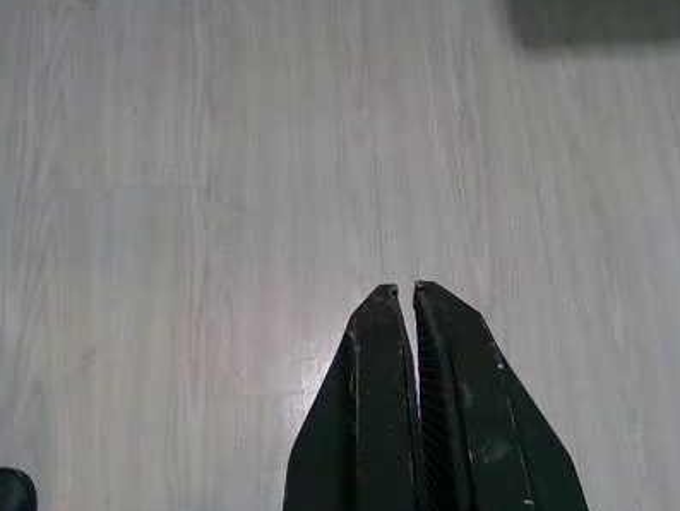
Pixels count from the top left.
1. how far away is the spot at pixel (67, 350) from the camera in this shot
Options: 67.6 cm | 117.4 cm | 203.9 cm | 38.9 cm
67.6 cm
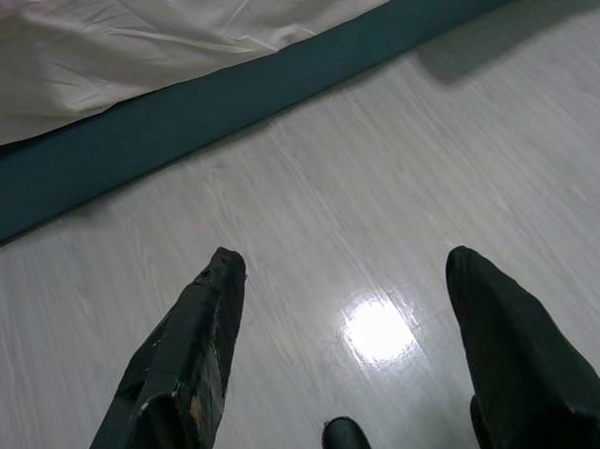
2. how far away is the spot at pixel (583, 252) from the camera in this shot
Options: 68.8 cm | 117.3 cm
68.8 cm
